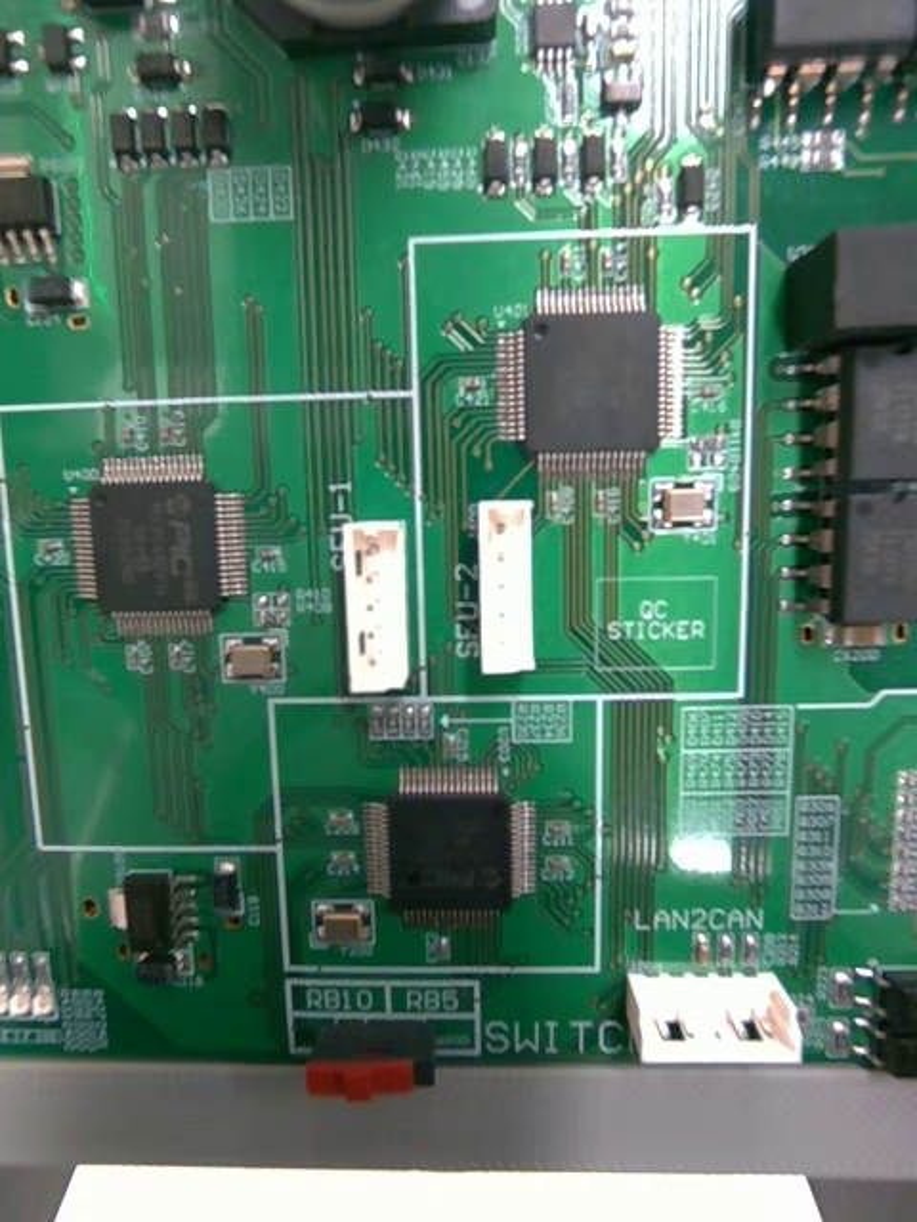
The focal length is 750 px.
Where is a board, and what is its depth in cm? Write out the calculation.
Pixel: (677, 749)
Edges: (458, 46), (458, 1064)
Size in the image = 1064 - 46 = 1018 px
True size ≈ 8.0 cm
Distance = focal length × true size / size in the image = 750 × 8.0 / 1018 = 5.9 cm
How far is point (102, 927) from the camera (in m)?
0.064
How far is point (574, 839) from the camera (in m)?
0.061
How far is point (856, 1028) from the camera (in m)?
0.062
